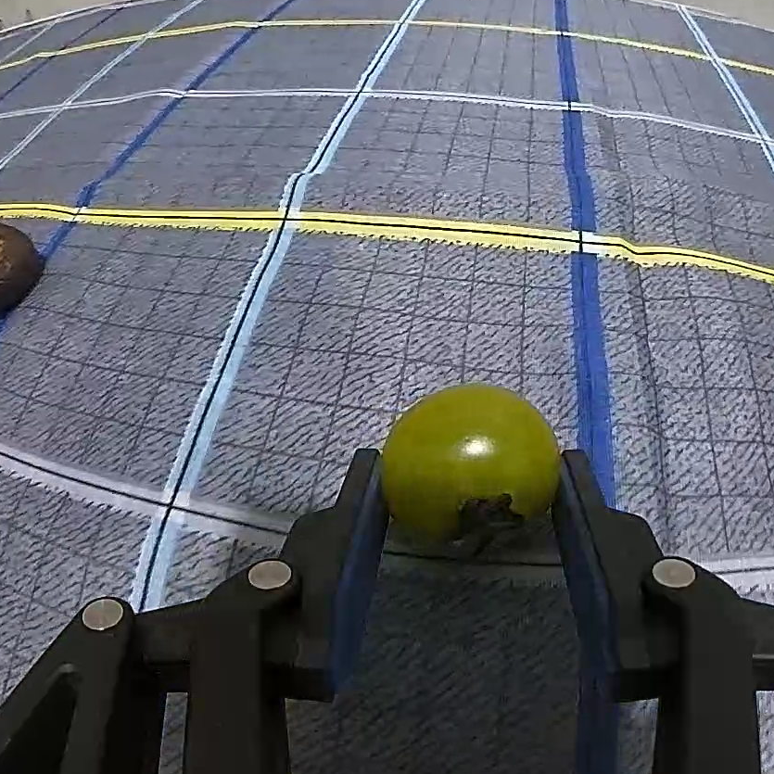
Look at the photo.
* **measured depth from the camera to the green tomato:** 9.9 centimeters.
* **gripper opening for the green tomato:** 3.4 centimeters.
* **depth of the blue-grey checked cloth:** 23.6 centimeters.
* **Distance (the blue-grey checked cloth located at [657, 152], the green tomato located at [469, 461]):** 19.0 centimeters.
